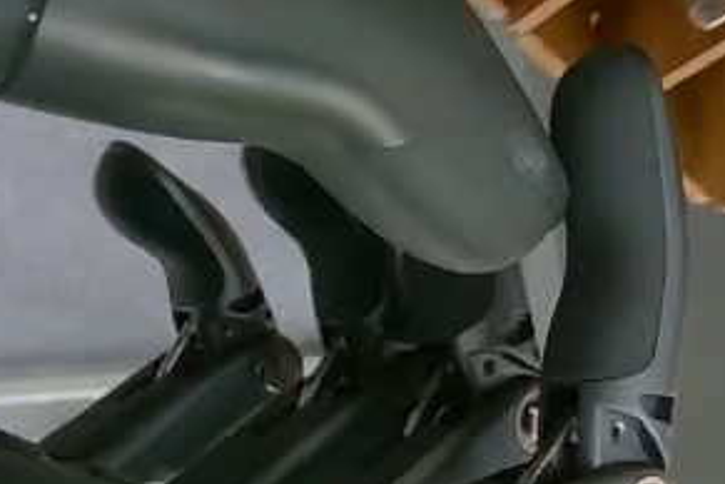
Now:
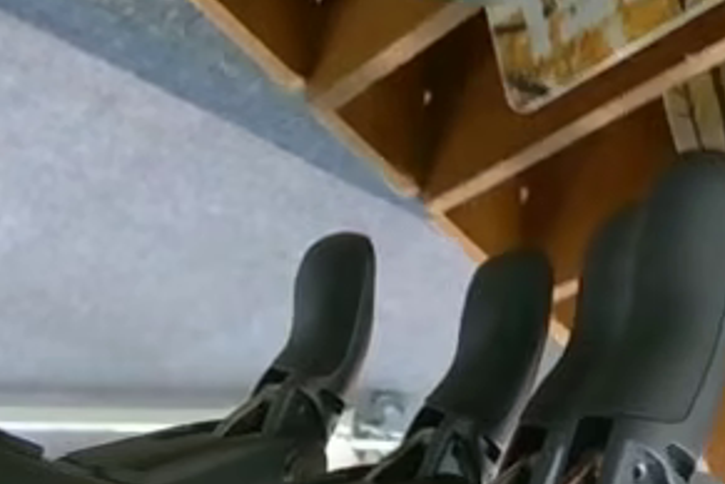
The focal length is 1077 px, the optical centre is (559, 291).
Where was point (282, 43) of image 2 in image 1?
out of view
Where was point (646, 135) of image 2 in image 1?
out of view
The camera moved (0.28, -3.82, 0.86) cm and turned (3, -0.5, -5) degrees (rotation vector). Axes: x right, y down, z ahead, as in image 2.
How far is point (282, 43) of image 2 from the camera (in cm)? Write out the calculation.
In image 1: out of view, so can't triangulate
Depth ≈ 15.6 cm
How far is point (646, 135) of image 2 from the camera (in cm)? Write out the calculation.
In image 1: out of view, so can't triangulate
Depth ≈ 17.3 cm
